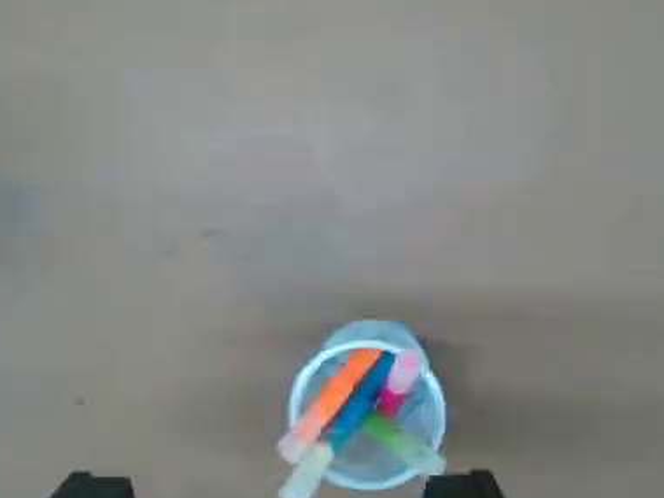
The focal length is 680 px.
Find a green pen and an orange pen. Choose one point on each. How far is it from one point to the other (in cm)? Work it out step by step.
Green pen: at (381, 430), depth ≈ 41.1 cm
Orange pen: at (339, 388), depth ≈ 39.8 cm
Offset in the image plane ≈ 3.8 cm
Depth offset = 41.1 - 39.8 = 1.3 cm
Total distance = √(offset in the image plane² + depth offset²) = √(3.8² + 1.3²) = 4.0 cm
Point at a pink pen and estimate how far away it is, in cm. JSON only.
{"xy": [409, 365], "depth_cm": 38.2}
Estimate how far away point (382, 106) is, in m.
0.468
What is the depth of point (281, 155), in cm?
47.7
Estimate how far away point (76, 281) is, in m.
0.498
